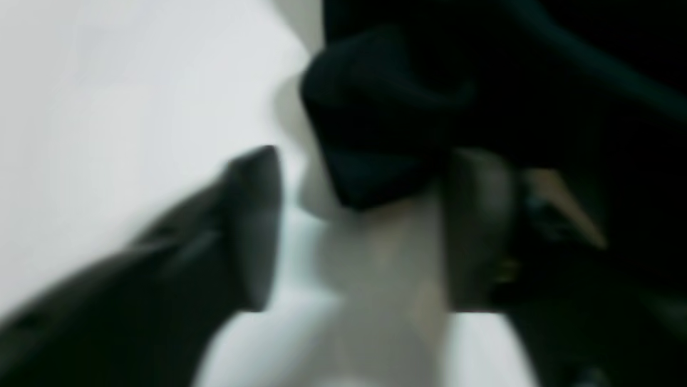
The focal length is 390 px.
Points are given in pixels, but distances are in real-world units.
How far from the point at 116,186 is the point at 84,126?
0.082 ft

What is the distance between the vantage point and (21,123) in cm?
13.2

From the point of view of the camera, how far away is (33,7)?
0.476 feet

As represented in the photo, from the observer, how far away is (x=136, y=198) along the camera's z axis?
0.395 feet

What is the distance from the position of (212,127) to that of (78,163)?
42mm

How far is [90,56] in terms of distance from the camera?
137 mm

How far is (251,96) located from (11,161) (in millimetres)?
77

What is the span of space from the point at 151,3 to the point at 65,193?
0.07m

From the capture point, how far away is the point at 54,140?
0.422ft

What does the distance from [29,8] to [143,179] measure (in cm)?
8.4

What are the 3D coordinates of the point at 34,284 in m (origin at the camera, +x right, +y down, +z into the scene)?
(-0.088, 0.026, 0.116)

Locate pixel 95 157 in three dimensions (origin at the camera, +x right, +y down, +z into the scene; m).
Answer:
(-0.076, -0.011, 0.125)

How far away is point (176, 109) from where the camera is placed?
127 mm

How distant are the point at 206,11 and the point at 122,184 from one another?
0.212 feet

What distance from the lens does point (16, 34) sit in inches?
5.60

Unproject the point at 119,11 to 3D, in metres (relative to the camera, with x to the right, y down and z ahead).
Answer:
(-0.078, -0.064, 0.141)

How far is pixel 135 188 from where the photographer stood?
4.77 inches

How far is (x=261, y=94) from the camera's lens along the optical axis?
0.13 meters
